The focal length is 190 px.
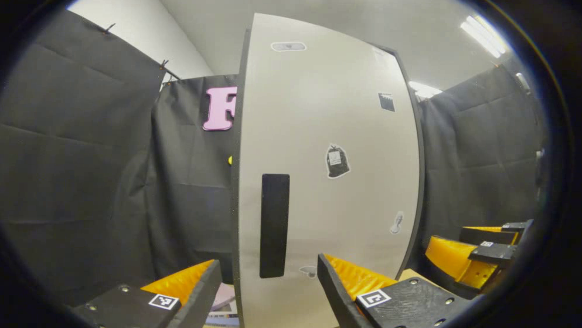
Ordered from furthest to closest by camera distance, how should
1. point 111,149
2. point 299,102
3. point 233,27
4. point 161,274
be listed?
point 233,27
point 161,274
point 111,149
point 299,102

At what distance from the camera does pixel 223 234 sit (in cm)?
86.5

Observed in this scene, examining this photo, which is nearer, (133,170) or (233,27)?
(133,170)

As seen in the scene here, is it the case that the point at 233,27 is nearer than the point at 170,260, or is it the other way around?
the point at 170,260

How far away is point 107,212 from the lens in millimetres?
533

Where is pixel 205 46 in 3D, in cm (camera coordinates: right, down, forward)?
(-105.2, -177.6, 181.3)

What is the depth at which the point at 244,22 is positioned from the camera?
4.812 feet

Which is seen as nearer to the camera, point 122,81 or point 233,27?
point 122,81

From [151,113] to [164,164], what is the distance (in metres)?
0.409

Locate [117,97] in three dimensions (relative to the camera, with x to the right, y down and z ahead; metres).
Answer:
(-0.894, -0.403, 0.605)

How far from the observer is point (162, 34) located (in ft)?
3.393

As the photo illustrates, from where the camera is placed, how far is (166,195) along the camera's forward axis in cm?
84.2

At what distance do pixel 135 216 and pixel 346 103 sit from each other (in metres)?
1.081

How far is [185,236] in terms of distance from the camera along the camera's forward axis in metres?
0.831

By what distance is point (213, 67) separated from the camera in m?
2.351

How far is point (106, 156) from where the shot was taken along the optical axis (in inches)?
22.37

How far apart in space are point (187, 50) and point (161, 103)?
1.284m

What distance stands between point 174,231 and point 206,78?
1.080m

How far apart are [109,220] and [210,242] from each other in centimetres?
55.9

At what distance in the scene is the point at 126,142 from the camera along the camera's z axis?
69.7 cm

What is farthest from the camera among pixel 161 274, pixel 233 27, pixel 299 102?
pixel 233 27

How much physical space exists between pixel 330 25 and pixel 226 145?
75.21 inches

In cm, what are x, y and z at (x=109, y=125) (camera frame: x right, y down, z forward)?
(-87.9, -21.7, 57.8)
